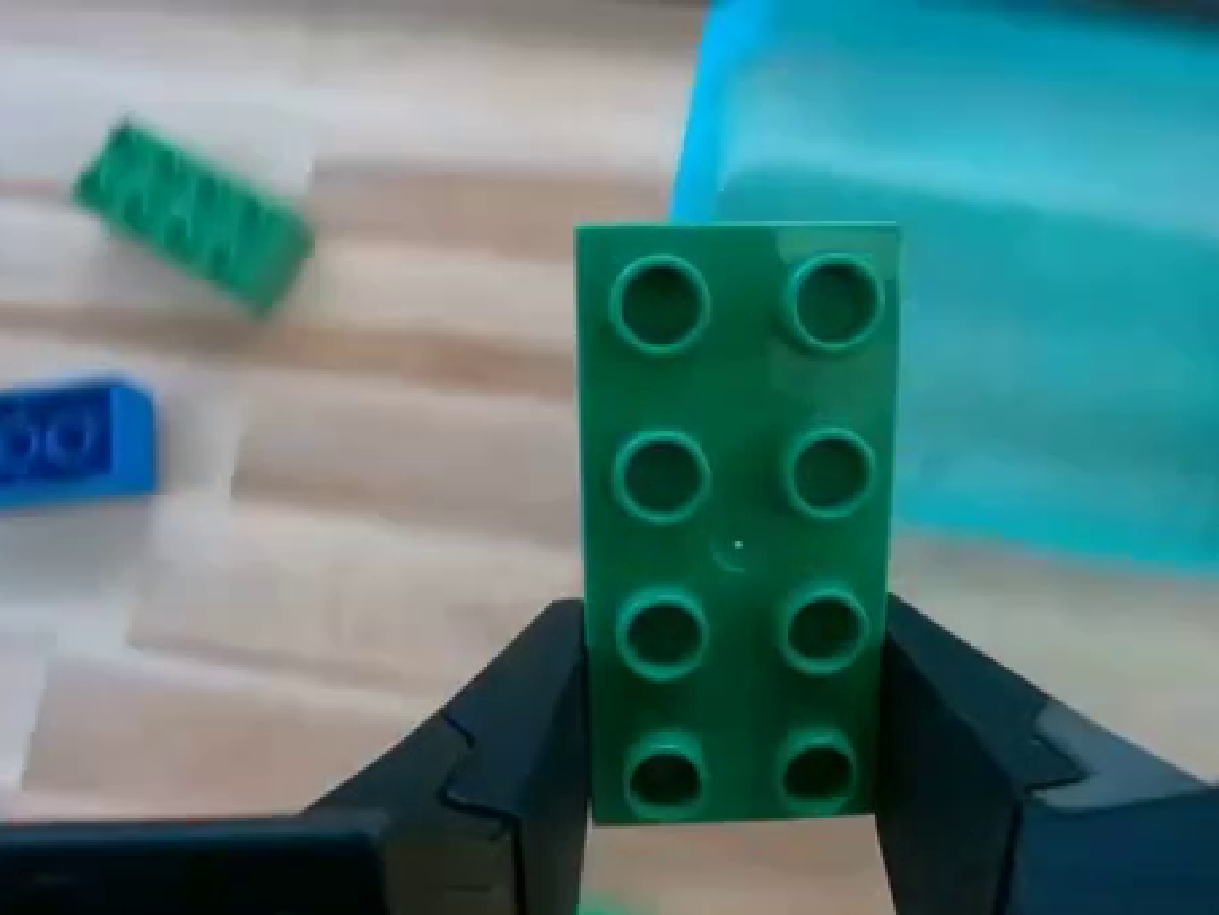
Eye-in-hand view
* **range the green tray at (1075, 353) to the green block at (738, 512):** 225 mm
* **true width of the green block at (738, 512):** 30 mm
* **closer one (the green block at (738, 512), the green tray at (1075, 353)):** the green block
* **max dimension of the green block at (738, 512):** 60 mm
